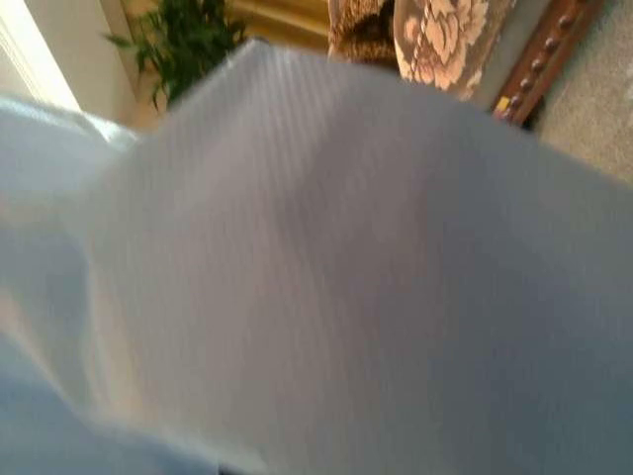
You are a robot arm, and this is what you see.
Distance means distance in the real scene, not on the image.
| the point at 400,39 distance from the point at 169,70 | 158.7 cm |
| the point at 540,110 z distance from camera | 87.9 cm |
| measured depth of the point at 400,39 | 72.1 cm |
| depth reading for the point at 543,114 | 86.2 cm |
| sensor-to-point at 169,70 distance | 184.5 cm |
| distance the point at 543,114 to the point at 429,39 | 43.0 cm |
| the point at 451,40 distance to camera | 64.5 cm |
